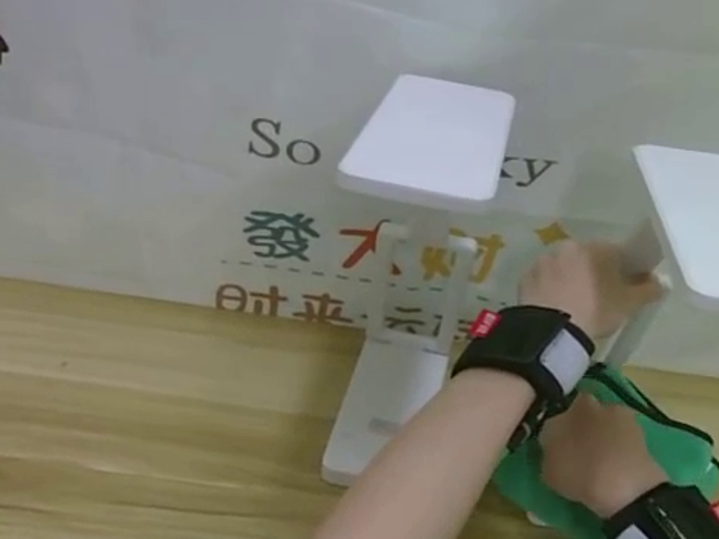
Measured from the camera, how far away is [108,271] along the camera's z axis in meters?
0.701

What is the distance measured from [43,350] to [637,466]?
0.465m

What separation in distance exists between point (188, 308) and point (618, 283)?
1.287ft

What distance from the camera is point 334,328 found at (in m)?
0.707

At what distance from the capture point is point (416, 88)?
0.442 meters

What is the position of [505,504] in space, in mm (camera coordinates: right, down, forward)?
(104, 184, 565)

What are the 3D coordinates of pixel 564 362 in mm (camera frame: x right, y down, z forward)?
(107, 54, 412)

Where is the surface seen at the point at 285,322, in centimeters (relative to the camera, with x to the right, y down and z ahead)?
(-6.4, 5.2, 71.1)

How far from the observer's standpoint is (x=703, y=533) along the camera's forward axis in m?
0.417

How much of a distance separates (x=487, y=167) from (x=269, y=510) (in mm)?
331

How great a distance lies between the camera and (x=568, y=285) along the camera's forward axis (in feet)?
1.573

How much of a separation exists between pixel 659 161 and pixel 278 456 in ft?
1.180

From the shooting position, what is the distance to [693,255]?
34.8cm

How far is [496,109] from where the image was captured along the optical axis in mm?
426

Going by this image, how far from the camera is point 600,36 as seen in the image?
17.94 inches

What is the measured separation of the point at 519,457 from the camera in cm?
54.8
